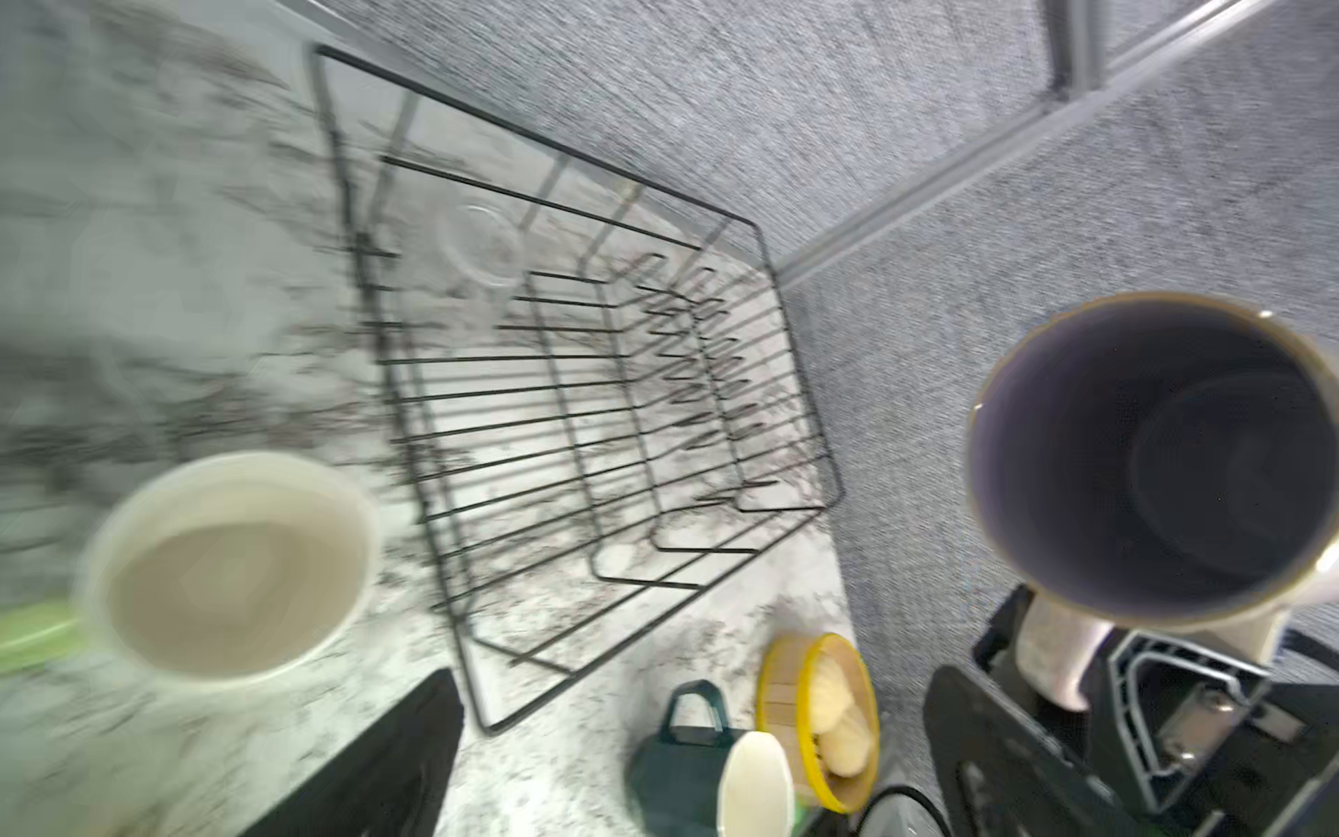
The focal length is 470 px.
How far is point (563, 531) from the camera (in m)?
0.40
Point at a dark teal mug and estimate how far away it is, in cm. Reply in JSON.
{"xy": [708, 780], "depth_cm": 31.6}
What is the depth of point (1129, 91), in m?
0.58
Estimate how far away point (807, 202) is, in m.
0.75
